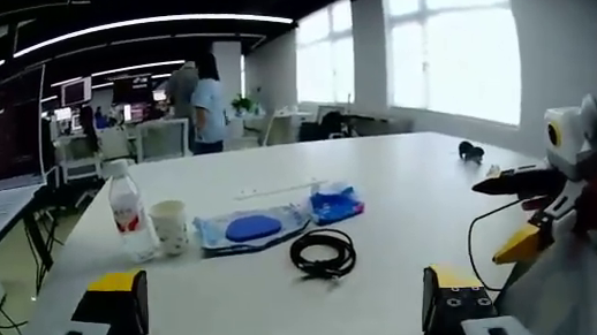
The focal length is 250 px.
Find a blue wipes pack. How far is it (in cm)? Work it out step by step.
Position in the image: (254, 228)
Opposite edges: (200, 237), (308, 223)
Apparent size = sqrt((308 - 200)^2 + (237 - 223)^2) = 109 px
Real size: about 20.4 cm
Depth = focal length * real size / apparent size = 250 * 20.4 / 109 = 46.8 cm
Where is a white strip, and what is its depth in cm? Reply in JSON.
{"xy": [271, 192], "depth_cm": 66.3}
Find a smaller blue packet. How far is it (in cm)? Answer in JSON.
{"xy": [335, 203], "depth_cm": 54.7}
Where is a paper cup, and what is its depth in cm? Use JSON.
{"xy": [168, 228], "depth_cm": 36.3}
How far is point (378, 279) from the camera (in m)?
0.32
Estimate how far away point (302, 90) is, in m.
4.61
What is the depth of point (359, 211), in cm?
52.2
